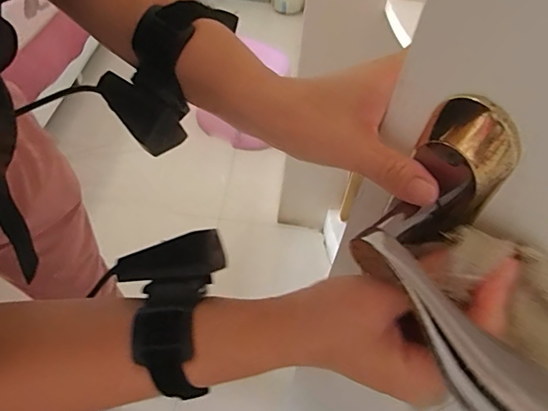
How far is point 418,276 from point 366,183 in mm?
1038

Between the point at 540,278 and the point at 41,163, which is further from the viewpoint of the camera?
the point at 41,163

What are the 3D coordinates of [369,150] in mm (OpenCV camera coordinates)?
(52, -30, 240)

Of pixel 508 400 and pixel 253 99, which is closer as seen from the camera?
pixel 508 400

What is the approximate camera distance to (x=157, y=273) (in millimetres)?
292

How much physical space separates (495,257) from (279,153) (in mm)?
1386

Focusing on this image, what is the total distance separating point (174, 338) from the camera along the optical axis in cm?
25.6

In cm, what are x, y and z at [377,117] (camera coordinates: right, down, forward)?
(5.9, -4.9, 24.8)

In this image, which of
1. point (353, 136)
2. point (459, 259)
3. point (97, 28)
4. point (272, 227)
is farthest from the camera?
point (272, 227)

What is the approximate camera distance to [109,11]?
312 millimetres

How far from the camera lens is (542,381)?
0.622 feet

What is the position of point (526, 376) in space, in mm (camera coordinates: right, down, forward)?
(111, 75, 192)

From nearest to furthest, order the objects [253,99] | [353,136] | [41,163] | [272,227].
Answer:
[353,136]
[253,99]
[41,163]
[272,227]

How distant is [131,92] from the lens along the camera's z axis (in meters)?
0.308

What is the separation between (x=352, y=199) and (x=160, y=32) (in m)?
1.032

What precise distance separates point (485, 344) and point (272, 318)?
4.45 inches

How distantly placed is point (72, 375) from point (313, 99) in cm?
22.0

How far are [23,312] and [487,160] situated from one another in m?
0.288

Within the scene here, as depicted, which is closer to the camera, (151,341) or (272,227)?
(151,341)

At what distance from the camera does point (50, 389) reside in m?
0.264

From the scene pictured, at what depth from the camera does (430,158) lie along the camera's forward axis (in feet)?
0.767

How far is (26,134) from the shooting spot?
19.15 inches

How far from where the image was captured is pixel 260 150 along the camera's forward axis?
1.600 meters
